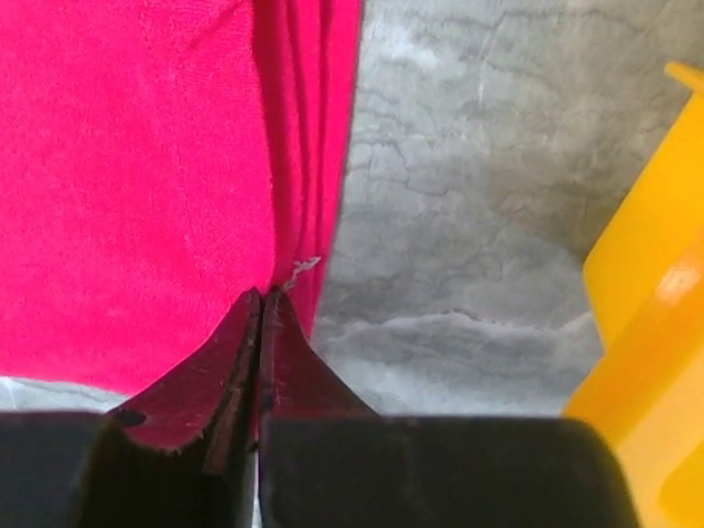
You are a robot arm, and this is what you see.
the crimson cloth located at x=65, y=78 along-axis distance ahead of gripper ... 3.1cm
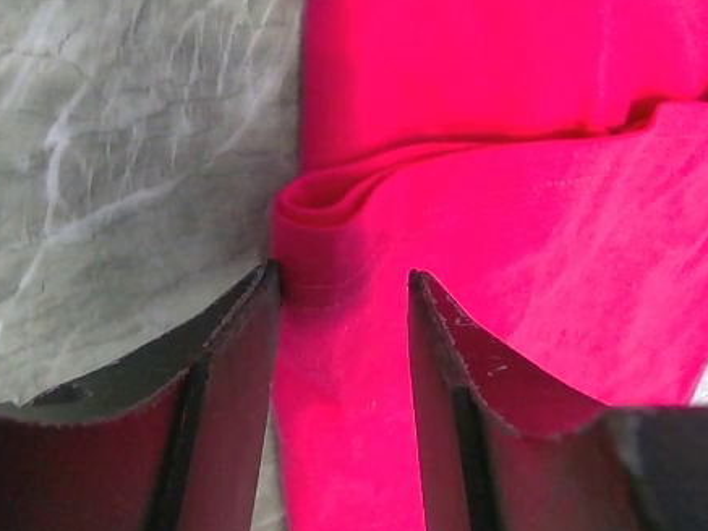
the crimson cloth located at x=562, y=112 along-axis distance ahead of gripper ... 5.8cm
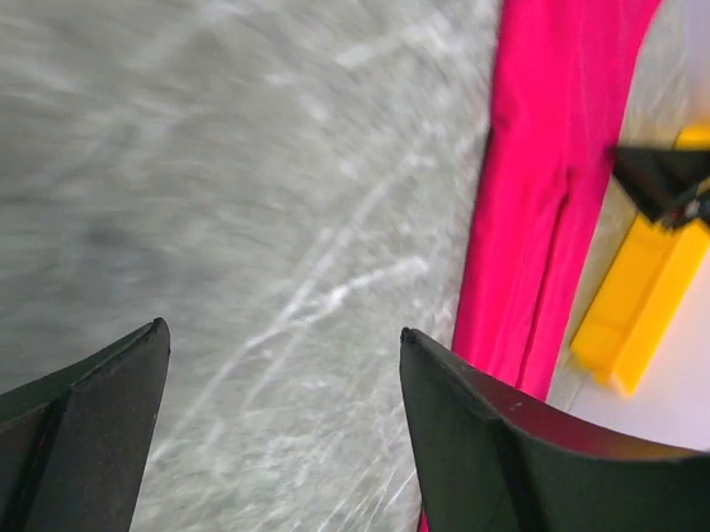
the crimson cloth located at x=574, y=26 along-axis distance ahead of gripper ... 28.9cm
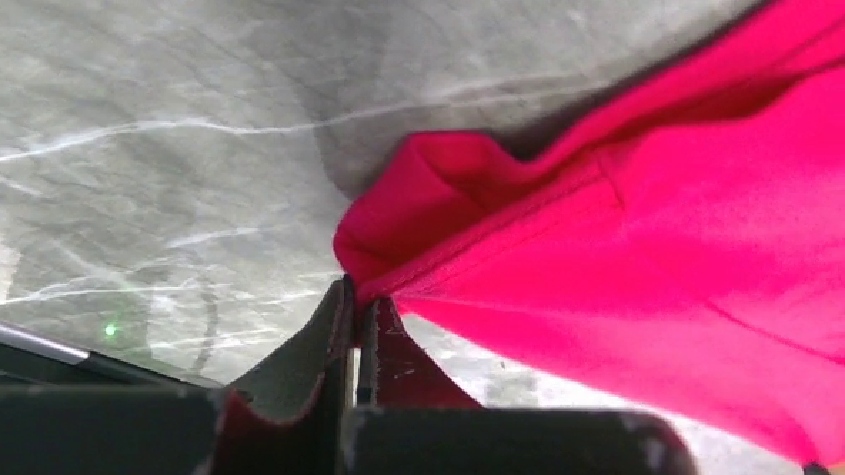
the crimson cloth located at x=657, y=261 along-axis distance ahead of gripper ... 2.4cm
